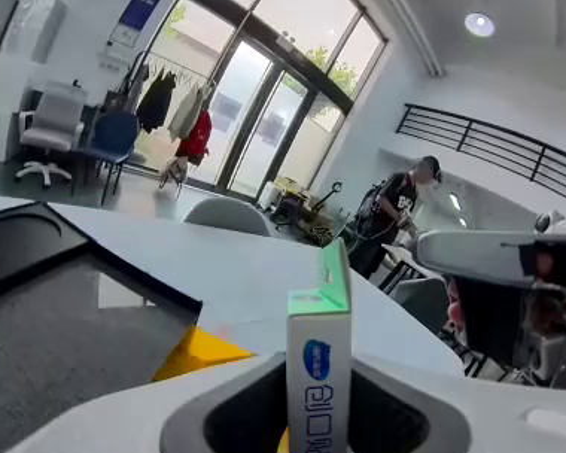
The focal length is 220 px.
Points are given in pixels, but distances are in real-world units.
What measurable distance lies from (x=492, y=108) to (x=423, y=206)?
12.264 feet

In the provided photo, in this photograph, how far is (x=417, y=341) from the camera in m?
0.489

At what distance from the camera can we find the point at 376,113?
451.2 centimetres

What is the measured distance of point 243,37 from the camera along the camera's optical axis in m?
2.880

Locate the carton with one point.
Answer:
(319, 382)

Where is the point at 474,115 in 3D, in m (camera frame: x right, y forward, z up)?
(4.009, 3.600, 2.494)

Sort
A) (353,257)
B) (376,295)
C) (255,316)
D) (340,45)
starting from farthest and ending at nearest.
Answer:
(340,45) > (353,257) > (376,295) > (255,316)

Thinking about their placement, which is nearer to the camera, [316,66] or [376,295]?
[376,295]

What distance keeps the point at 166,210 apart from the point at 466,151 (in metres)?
5.412

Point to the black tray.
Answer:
(12, 315)

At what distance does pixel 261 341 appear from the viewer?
320 millimetres

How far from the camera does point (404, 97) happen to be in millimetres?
4679

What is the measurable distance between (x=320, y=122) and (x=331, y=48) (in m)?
1.479

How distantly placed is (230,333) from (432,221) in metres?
7.717

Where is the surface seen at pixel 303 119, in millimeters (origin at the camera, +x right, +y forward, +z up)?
(353, 4087, 2033)

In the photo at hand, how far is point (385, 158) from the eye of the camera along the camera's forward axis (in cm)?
526.4

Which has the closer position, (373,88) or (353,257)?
(353,257)

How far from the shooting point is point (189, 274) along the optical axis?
0.396 meters

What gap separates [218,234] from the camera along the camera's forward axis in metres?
0.604
